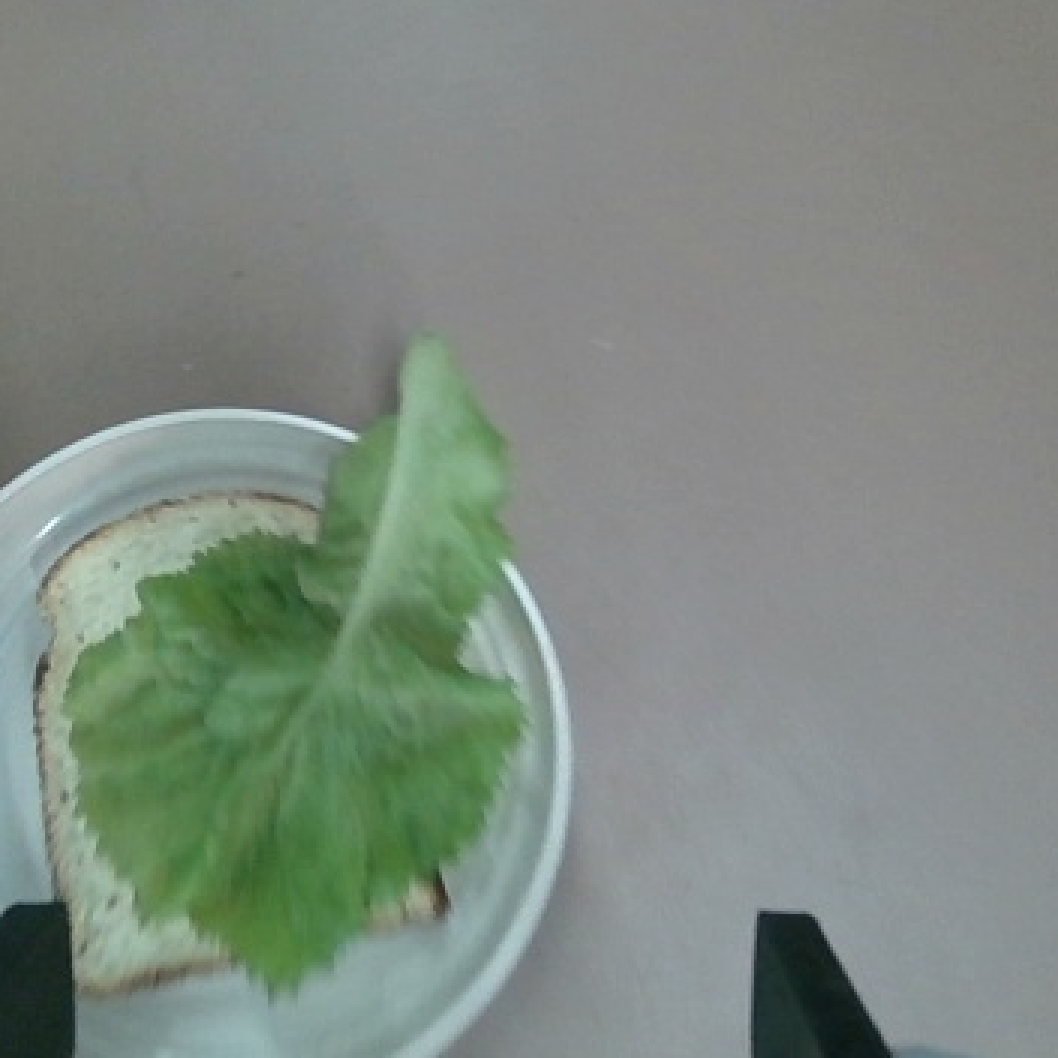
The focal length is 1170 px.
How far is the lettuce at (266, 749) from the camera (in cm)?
33.0
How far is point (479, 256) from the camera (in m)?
0.382
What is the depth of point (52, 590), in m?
0.345
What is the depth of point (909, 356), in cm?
37.5
